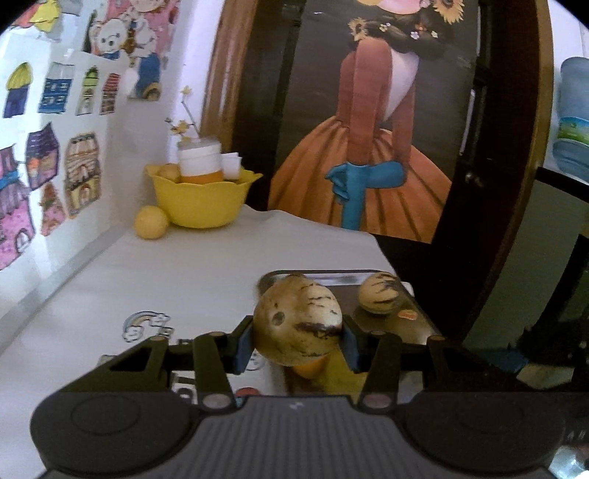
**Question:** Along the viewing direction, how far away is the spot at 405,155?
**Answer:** 77.7 cm

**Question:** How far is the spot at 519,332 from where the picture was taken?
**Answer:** 57.8 cm

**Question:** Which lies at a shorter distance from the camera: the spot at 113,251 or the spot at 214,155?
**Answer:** The spot at 113,251

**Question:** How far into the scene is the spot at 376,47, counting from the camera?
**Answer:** 61.8 cm

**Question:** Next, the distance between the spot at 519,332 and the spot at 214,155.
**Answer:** 90.5 cm

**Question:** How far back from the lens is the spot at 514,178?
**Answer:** 62.7 cm

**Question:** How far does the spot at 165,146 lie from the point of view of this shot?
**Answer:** 50.2 cm

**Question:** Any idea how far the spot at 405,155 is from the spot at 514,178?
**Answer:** 37.4 cm

